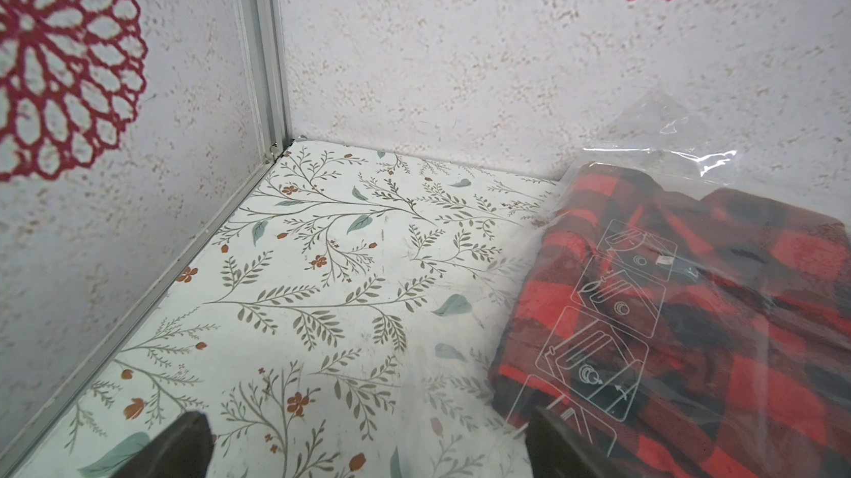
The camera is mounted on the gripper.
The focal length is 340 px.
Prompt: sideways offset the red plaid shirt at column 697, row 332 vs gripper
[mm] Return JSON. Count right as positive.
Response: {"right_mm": 201}

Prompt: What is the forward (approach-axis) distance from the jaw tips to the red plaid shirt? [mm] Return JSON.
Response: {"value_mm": 102}

